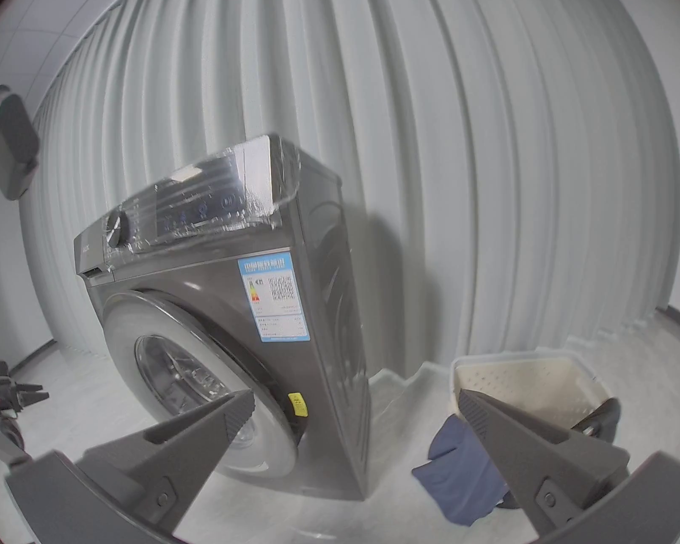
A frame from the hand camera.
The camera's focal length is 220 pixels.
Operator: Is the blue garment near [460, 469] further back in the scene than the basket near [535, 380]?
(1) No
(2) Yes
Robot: 1
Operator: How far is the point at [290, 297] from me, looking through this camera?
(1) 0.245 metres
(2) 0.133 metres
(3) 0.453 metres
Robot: 1
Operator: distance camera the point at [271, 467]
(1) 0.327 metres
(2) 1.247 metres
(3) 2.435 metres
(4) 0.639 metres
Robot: 1
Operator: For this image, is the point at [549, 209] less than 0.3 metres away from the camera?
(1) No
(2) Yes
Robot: 1
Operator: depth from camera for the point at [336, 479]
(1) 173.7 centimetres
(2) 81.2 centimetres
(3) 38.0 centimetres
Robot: 3
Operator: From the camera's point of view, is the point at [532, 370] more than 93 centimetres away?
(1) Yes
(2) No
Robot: 2
